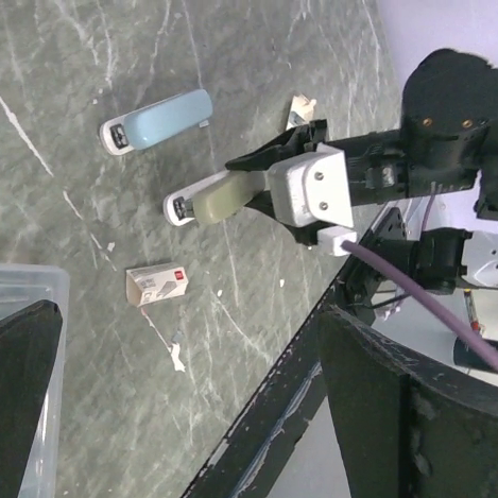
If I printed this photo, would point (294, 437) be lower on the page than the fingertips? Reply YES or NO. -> YES
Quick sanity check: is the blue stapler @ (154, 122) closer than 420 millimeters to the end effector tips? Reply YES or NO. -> YES
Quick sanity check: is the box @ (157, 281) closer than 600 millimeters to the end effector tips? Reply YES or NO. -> YES
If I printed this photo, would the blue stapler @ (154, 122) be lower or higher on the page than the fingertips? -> higher
